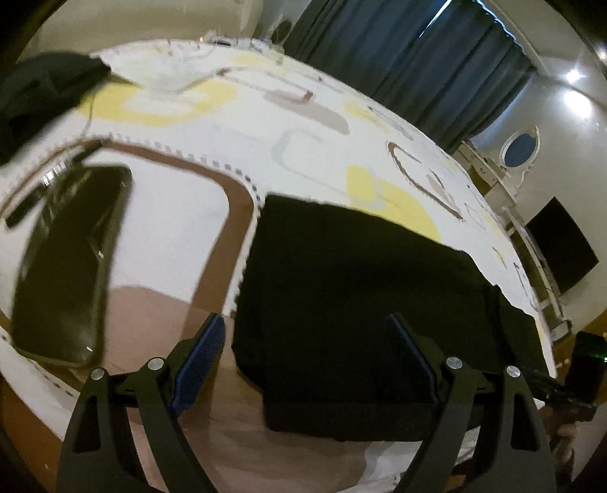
Prompt: I want to know how far the spot at pixel (340, 282) is from the camera.
[A] 0.267 m
[B] 0.151 m
[C] 0.472 m
[D] 0.834 m
Response: [B]

Prompt: Estimate the distance from the camera to the black pants at (360, 288).
[A] 0.154 m
[B] 0.066 m
[C] 0.236 m
[D] 0.101 m
Response: [A]

Prompt: Which is closest to the camera between the spot at pixel (255, 268) and the bed at (235, 125)?
[A] the bed at (235, 125)
[B] the spot at pixel (255, 268)
Response: [B]

Prompt: How far from the camera would you say the spot at pixel (271, 133) is?
[A] 0.290 m
[B] 0.972 m
[C] 0.159 m
[D] 0.531 m
Response: [A]

Prompt: For this image, is the spot at pixel (349, 390) less than 0.27 m away from the camera?
[A] No
[B] Yes
Response: [B]

Prompt: Between the spot at pixel (292, 256) and the spot at pixel (271, 191), which is further from where the shot was taken?
[A] the spot at pixel (292, 256)
[B] the spot at pixel (271, 191)
Response: [B]

